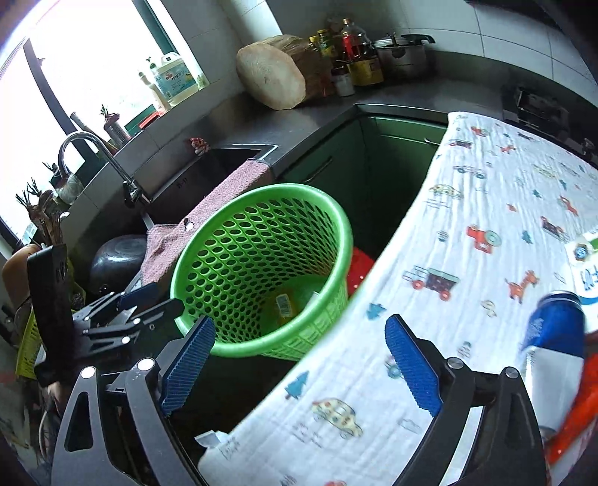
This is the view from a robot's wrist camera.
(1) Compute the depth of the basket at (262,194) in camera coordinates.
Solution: Around 0.375 m.
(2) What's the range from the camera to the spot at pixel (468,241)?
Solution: 0.201 m.
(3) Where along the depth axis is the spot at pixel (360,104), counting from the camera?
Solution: The camera is 0.567 m from the spot at pixel (360,104).
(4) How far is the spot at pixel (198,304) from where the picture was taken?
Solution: Roughly 0.338 m from the viewpoint.
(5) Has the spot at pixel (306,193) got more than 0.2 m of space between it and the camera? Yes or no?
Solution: Yes
